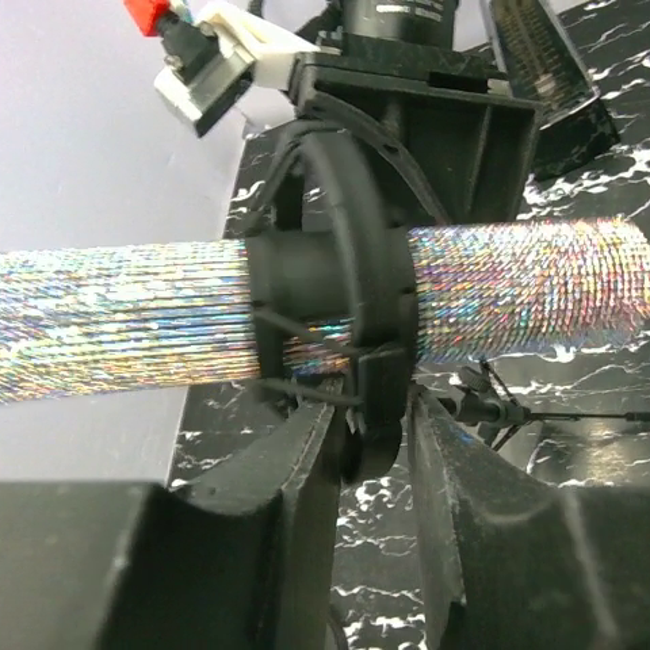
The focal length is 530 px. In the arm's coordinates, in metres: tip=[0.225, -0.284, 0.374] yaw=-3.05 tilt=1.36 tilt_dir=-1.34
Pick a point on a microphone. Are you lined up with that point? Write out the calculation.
Microphone: pixel (56, 324)
Going straight down, the gripper lands at: (374, 394)
Error right in the picture ≈ -0.041 m
Error up in the picture ≈ 0.003 m
Picture right, in the arm's axes = (cos(yaw), sin(yaw)) = (cos(-3.05), sin(-3.05)) = (-0.996, -0.091)
Picture up, in the arm's axes = (-sin(yaw), cos(yaw)) = (0.091, -0.996)
Move = error right × picture right + error up × picture up = -0.041 × (-0.996, -0.091) + 0.003 × (0.091, -0.996) = (0.041, 0.001) m
Goal = tip + move = (0.225, -0.284) + (0.041, 0.001) = (0.266, -0.283) m
Length of the move = √(0.041² + 0.001²) = 0.041 m
Lined up (within 0.02 m)? 0.041 ≥ 0.02, so no
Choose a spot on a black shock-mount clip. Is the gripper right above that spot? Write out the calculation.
Black shock-mount clip: pixel (351, 274)
Going straight down, the gripper lands at: (374, 394)
Error right in the picture ≈ 0.020 m, ignoring height (the point only appears left of the landing spot because of the viewpoint)
Error up in the picture ≈ 0.011 m
Picture right, in the arm's axes = (cos(yaw), sin(yaw)) = (cos(-3.05), sin(-3.05)) = (-0.996, -0.091)
Picture up, in the arm's axes = (-sin(yaw), cos(yaw)) = (0.091, -0.996)
Move = error right × picture right + error up × picture up = 0.020 × (-0.996, -0.091) + 0.011 × (0.091, -0.996) = (-0.019, -0.013) m
Goal = tip + move = (0.225, -0.284) + (-0.019, -0.013) = (0.206, -0.297) m
Length of the move = √((-0.019)² + (-0.013)²) = 0.023 m
Lined up (within 0.02 m)? 0.023 ≥ 0.02, so no
